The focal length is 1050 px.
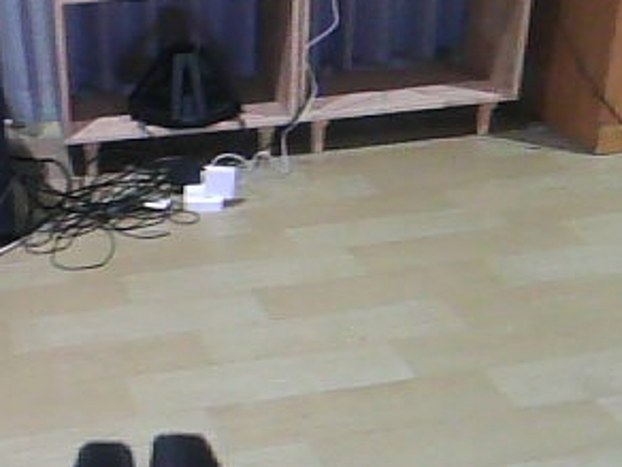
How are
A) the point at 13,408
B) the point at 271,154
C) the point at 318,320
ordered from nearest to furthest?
1. the point at 13,408
2. the point at 318,320
3. the point at 271,154

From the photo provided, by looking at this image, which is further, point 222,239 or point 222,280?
point 222,239

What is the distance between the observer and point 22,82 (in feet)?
9.114

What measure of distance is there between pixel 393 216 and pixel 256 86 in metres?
0.630

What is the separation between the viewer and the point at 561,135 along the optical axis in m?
2.873

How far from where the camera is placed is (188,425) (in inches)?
65.34

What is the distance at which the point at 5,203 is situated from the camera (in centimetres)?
216.3

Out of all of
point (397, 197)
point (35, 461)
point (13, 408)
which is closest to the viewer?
point (35, 461)

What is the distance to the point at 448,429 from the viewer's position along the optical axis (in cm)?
168.9

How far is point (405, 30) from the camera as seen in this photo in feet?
10.029

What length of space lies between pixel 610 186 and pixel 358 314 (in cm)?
86.2

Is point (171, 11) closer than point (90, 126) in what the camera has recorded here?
No

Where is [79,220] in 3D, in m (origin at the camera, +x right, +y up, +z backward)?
(-0.518, 0.029, -2.333)

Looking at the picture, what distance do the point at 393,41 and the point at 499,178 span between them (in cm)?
63.7

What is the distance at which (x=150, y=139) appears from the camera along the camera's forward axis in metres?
2.628

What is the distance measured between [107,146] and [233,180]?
0.387 metres

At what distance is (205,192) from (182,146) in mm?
290

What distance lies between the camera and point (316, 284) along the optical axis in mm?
2102

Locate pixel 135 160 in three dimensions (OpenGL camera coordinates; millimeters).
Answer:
(-438, 183, -2619)

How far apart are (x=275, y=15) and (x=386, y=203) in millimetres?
579

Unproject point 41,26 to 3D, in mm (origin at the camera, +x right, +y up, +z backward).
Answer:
(-710, 550, -2734)

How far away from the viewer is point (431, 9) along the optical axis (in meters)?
3.047

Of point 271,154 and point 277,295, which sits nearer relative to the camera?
point 277,295
